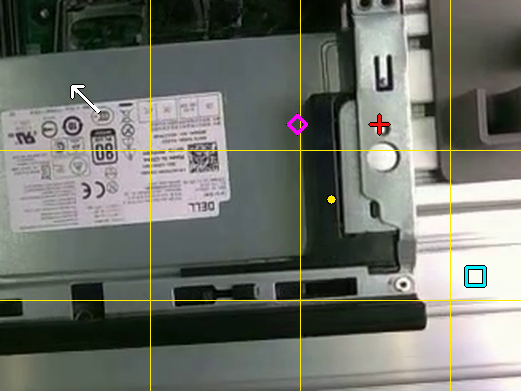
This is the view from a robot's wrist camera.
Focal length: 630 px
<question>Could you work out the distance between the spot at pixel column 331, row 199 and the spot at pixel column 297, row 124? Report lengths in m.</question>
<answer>0.029 metres.</answer>
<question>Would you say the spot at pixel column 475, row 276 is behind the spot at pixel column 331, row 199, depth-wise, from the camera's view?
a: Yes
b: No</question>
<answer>a</answer>
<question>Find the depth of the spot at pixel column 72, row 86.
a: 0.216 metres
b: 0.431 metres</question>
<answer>a</answer>
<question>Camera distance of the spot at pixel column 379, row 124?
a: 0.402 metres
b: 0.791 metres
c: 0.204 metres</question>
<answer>c</answer>
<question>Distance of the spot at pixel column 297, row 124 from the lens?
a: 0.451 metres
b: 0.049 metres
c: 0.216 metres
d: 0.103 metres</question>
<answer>c</answer>
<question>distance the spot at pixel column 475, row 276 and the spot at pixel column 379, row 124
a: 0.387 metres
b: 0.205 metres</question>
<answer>b</answer>
